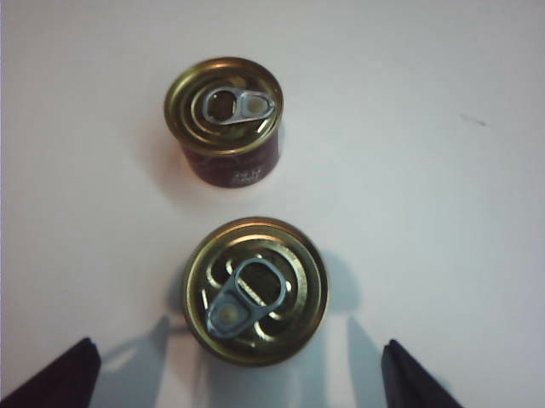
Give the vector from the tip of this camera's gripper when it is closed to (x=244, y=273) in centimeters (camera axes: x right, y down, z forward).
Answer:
(-0.4, -1.0, 5.3)

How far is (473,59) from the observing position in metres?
0.235

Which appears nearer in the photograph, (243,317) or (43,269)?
(243,317)

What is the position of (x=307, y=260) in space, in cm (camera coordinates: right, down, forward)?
(1.2, 2.2, 14.9)

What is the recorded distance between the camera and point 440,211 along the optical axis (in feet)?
0.643

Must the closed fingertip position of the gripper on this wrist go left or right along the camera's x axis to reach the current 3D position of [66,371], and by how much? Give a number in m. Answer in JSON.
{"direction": "left", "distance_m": 0.036}

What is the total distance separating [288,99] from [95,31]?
0.450 ft

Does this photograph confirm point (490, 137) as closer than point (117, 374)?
No

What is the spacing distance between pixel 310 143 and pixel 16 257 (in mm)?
160

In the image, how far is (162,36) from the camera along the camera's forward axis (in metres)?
0.250

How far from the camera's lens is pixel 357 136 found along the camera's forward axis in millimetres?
215

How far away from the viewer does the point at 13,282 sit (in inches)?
7.35

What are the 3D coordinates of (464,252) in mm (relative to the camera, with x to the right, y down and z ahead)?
(90, 24, 187)

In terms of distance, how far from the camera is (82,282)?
0.610 feet

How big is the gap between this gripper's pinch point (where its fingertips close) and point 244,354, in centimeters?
4.4

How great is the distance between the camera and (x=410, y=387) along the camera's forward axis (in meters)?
0.084

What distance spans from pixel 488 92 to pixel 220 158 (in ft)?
0.532

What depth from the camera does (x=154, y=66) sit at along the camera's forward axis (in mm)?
240

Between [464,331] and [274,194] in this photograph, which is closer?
[464,331]

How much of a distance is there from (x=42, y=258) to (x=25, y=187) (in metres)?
0.044

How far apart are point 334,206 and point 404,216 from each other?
36 mm

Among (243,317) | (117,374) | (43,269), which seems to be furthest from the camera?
(43,269)

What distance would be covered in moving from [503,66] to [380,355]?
184mm

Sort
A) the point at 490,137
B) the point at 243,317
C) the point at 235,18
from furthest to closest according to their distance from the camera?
the point at 235,18 > the point at 490,137 > the point at 243,317

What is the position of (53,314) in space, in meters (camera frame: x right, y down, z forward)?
(-0.104, 0.052, 0.180)

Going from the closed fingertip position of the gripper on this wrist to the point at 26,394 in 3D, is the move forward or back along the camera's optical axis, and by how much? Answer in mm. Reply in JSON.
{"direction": "back", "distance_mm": 20}

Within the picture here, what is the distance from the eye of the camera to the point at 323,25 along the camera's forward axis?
0.249 metres
